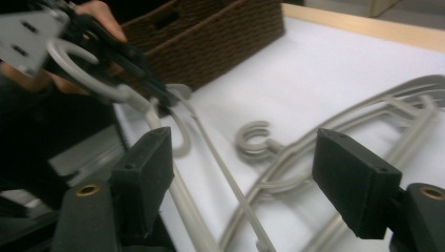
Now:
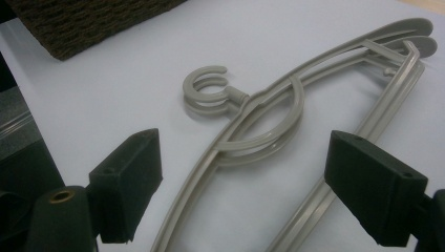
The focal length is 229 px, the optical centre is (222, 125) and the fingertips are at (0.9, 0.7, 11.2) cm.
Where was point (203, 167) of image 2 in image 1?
[248, 200]
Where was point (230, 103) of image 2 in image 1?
[270, 151]
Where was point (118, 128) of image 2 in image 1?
[189, 169]
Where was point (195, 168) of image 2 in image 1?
[242, 200]
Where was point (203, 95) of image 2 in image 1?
[250, 144]
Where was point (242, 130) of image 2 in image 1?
[279, 173]
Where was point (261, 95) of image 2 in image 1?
[294, 145]
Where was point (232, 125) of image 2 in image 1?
[270, 168]
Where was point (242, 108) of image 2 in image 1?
[278, 155]
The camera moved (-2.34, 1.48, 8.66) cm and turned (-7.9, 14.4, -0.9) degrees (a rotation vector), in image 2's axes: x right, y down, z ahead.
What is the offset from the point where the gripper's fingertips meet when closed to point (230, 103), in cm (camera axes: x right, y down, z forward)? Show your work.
Same point in image 1: (270, 151)
Lens distortion: small
Corrected for the turn = (270, 151) rotated by (7.9, -14.4, 0.9) degrees = (211, 119)
Parallax in x = 211 − 230 = -19 px
Pixels from centre = 211 − 222 = -11 px
Depth = (focal length × move right − pixels from centre × move ahead) / parallax = (229 × (-2.34) − (-11) × 8.66) / (-19) = (-535.86 − (-95.26)) / (-19) = -440.6 / (-19) = 23.2 cm
Right of the camera = (x − centre x) × depth / focal length = (230 − 222) × 23.2 / 229 = 0.8 cm
Down from the camera = (y − centre y) × depth / focal length = (103 − 125) × 23.2 / 229 = -2.2 cm
From the fingertips = (right, down, depth) − fingertips = (0.8, -2.2, 23.2) − (0.9, 0.7, 11.2) = (-0.1, -2.9, 12.0) cm
Is that point where the fingertips would close? no
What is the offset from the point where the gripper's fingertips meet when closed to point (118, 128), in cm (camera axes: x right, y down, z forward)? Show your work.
Same point in image 1: (189, 169)
Lens distortion: small, but the parallax is too slight for a reliable depth
Estimated depth ≈ 25.4 cm
Right of the camera = (x − centre x) × depth / focal length = (118 − 222) × 25.4 / 229 = -11.5 cm
Down from the camera = (y − centre y) × depth / focal length = (128 − 125) × 25.4 / 229 = 0.3 cm
From the fingertips = (right, down, depth) − fingertips = (-11.5, 0.3, 25.4) − (0.9, 0.7, 11.2) = (-12.4, -0.4, 14.2) cm
Is that point where the fingertips would close? no
